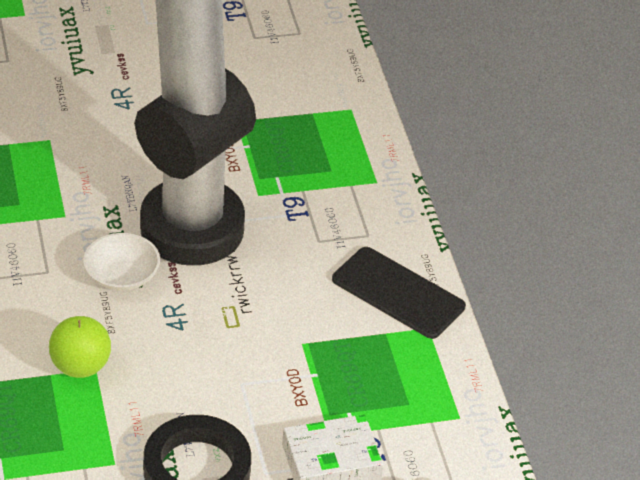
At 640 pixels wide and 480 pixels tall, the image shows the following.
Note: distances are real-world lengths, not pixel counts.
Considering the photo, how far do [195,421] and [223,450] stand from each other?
43 mm

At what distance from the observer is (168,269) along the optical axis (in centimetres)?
244.5

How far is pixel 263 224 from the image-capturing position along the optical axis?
250.8 centimetres

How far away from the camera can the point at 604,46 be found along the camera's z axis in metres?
3.864

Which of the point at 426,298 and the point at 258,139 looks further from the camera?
the point at 258,139

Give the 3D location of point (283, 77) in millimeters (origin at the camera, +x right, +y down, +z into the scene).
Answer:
(-47, -207, 2700)

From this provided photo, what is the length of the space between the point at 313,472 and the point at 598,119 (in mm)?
1652

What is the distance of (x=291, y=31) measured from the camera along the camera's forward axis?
2.767 m

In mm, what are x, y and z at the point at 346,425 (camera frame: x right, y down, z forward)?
(28, 198, 2257)

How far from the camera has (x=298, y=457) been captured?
2.222 m

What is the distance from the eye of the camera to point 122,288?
2.388 m

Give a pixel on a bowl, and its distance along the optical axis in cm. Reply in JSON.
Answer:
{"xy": [121, 261], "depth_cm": 244.4}

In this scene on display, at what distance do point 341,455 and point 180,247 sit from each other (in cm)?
34.7

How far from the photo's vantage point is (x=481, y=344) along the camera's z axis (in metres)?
2.393

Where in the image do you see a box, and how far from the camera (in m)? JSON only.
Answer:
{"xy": [333, 450], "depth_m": 2.231}

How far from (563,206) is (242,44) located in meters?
0.979

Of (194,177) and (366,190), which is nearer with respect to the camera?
(194,177)

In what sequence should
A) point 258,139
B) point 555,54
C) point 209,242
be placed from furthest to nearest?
point 555,54 → point 258,139 → point 209,242

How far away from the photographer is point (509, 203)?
355.1cm
